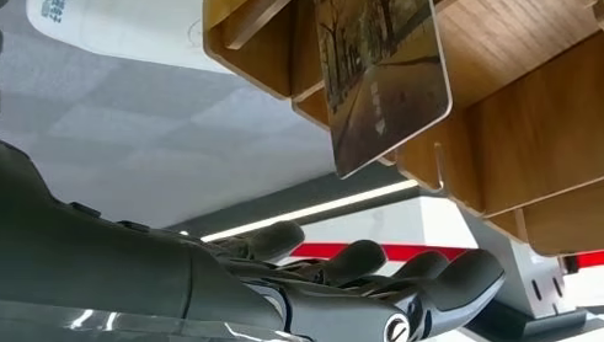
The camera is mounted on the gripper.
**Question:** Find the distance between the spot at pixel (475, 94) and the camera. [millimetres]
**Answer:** It's roughly 218 mm from the lens.

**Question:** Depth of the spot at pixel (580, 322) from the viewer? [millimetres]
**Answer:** The camera is 1192 mm from the spot at pixel (580, 322).

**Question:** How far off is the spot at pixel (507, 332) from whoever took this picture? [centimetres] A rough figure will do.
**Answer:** 107 cm, roughly.

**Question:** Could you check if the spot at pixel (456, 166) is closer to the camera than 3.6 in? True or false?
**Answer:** false

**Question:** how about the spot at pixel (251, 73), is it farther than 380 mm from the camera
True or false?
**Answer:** false

